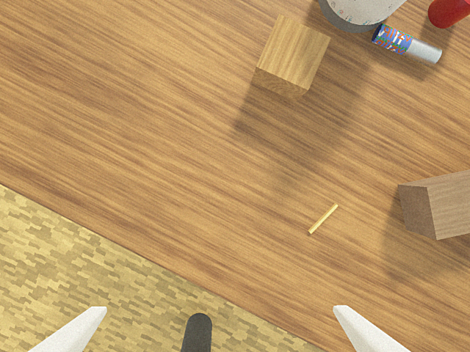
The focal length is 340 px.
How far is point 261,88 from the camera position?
0.865 feet

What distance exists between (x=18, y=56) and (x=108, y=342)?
117.4cm

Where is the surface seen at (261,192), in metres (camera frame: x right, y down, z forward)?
(0.021, 0.013, 0.265)

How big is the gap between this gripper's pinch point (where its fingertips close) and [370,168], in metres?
0.177

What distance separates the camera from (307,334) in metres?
0.269

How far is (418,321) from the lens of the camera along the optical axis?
0.272 meters

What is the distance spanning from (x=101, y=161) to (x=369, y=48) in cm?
22.5

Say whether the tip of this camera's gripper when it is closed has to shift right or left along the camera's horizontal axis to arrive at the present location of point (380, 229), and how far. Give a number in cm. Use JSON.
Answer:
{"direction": "right", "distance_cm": 12.1}

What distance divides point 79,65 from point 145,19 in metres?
0.061

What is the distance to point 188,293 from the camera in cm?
118.8

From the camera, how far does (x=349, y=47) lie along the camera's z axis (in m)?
0.266

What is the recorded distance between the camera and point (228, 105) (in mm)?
263

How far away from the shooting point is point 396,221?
0.270 m

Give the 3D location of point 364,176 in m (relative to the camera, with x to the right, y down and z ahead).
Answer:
(0.101, 0.000, 0.268)

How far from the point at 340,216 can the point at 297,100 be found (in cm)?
9.7

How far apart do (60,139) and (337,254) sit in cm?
23.1

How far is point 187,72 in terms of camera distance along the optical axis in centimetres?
26.1

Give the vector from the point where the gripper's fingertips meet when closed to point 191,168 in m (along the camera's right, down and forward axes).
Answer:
(-0.028, -0.064, 0.115)

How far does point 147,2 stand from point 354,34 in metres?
0.161

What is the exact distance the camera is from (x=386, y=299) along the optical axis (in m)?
0.271

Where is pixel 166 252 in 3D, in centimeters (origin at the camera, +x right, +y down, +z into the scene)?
(-5.3, 5.9, 26.3)
